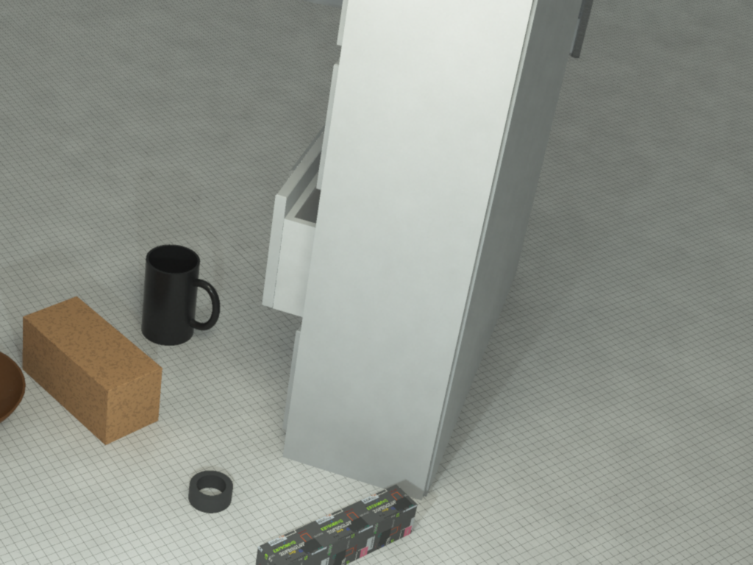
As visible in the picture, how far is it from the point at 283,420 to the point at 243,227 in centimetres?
45.2

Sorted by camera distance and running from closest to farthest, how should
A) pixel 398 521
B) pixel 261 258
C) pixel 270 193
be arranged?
pixel 398 521
pixel 261 258
pixel 270 193

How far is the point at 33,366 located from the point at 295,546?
1.368 ft

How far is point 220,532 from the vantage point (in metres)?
1.508

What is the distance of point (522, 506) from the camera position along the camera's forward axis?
1.611m

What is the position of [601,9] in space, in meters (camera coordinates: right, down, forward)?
(0.451, -0.545, 2.855)

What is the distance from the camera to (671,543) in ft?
5.238

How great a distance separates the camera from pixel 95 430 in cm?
159.6

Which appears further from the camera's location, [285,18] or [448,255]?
[285,18]

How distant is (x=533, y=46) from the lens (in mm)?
1346

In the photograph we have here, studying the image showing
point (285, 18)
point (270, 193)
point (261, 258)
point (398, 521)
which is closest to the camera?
point (398, 521)

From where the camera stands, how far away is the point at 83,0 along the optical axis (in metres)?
2.539

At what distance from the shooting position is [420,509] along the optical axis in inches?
62.30

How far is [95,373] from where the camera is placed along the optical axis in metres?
1.570

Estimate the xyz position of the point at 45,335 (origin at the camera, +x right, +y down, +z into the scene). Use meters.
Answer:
(-0.375, 0.059, 1.613)

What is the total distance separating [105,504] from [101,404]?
0.114m

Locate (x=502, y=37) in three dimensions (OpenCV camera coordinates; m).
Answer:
(0.114, -0.221, 1.284)

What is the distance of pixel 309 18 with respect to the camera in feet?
8.590

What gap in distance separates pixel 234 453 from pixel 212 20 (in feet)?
3.787

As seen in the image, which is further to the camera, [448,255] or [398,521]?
[398,521]

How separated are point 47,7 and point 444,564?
4.616 feet

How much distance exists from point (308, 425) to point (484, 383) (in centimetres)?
29.4

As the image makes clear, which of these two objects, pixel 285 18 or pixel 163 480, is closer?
pixel 163 480
